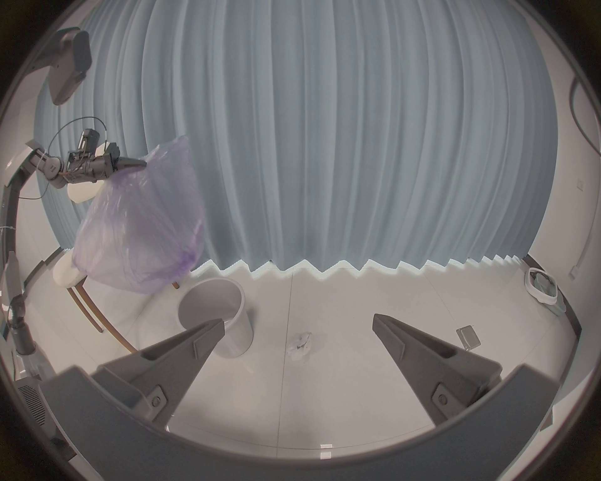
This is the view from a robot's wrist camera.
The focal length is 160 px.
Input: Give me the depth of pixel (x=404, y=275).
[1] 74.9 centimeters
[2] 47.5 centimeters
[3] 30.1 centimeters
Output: 1
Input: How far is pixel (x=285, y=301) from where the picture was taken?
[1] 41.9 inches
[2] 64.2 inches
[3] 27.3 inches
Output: 3
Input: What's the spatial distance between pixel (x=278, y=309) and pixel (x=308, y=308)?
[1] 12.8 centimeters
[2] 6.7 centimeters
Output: 1
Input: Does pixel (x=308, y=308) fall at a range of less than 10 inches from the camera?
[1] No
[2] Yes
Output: 1
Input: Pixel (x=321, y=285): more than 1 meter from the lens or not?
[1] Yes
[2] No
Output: 2
